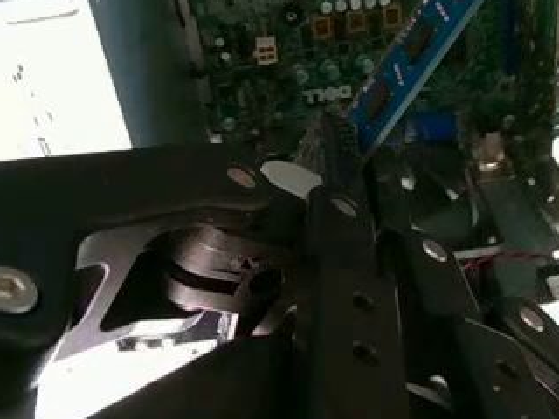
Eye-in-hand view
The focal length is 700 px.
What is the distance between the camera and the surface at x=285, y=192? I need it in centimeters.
Roughly 12.8 centimeters from the viewpoint.
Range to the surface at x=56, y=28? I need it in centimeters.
Roughly 21.7 centimeters from the viewpoint.
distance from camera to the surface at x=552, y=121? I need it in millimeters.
The camera is 313 millimeters from the surface at x=552, y=121.
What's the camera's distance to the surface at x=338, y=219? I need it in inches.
Maybe 4.7 inches.
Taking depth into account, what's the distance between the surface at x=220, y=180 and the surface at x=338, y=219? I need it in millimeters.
It's about 21 millimeters.
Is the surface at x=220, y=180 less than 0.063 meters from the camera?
Nope
